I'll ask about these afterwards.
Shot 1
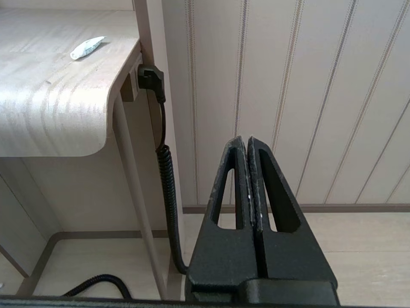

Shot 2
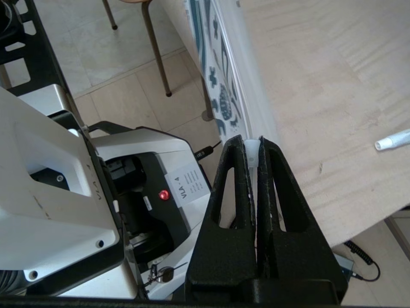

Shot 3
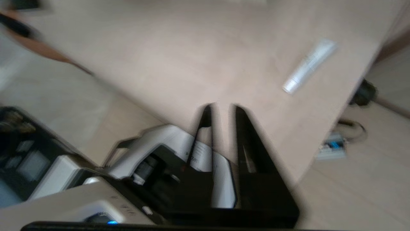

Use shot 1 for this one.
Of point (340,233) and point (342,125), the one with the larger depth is point (340,233).
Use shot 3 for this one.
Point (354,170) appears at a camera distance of thirty-five inches.
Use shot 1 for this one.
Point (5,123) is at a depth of eleven inches.
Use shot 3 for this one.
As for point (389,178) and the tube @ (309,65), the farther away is point (389,178).
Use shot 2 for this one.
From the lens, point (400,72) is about eleven inches away.
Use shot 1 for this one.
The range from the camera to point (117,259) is thirty-six inches.
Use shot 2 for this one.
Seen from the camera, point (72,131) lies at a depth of eighteen inches.
